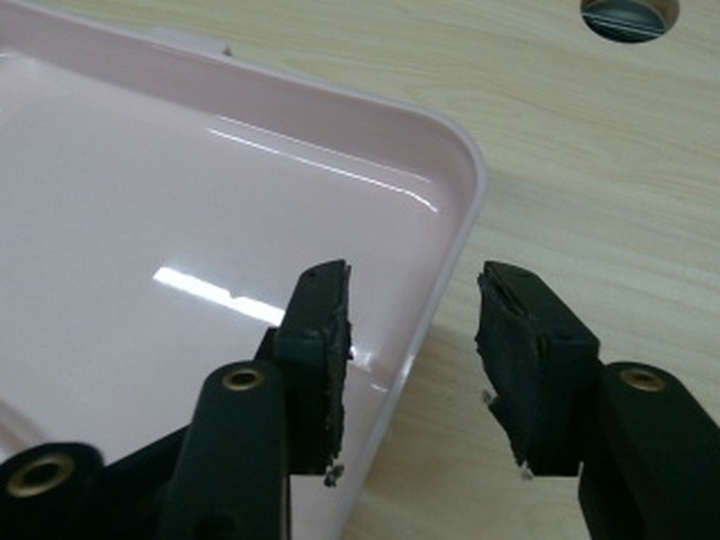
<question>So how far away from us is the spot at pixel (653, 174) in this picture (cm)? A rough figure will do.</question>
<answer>23</answer>
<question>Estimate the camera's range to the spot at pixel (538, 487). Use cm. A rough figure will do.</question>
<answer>19</answer>
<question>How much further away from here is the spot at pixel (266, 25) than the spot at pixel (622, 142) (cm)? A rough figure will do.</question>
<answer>6</answer>
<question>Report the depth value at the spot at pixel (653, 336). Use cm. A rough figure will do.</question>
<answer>20</answer>
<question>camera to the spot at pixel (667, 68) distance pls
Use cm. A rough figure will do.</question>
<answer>24</answer>
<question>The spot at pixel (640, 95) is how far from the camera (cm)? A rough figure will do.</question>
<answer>24</answer>
